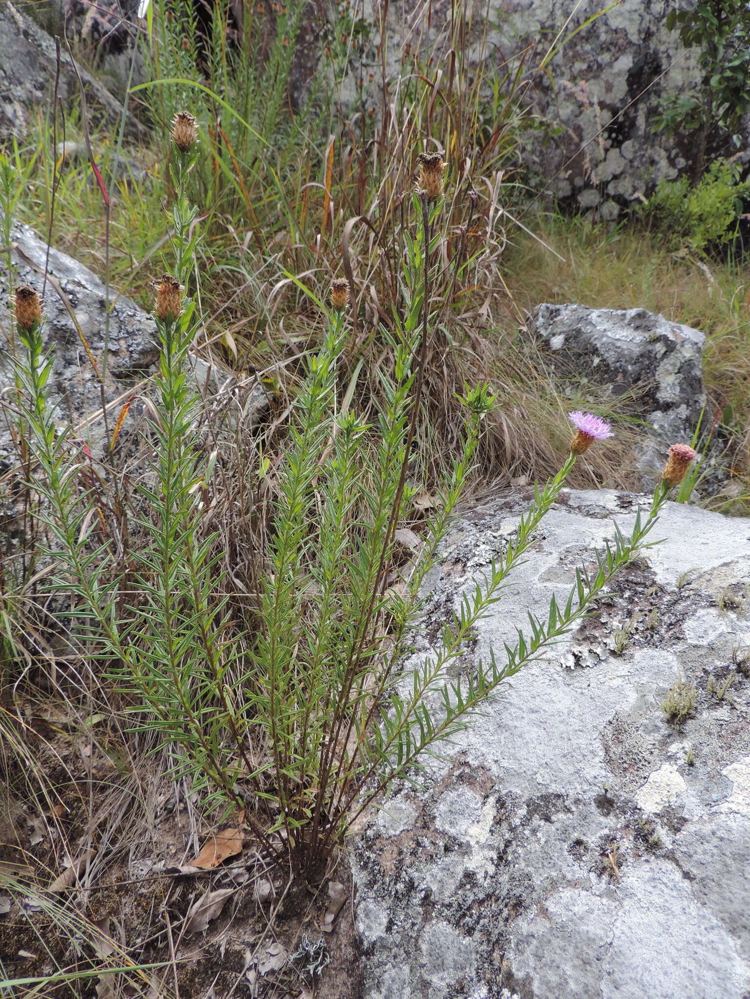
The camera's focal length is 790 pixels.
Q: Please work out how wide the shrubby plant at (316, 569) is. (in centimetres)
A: roughly 46.7 centimetres
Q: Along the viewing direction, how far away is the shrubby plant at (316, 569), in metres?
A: Its depth is about 0.619 metres.
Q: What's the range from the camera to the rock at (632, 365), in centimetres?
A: Estimated at 115.7 centimetres.
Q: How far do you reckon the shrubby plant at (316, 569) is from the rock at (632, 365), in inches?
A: 28.7 inches
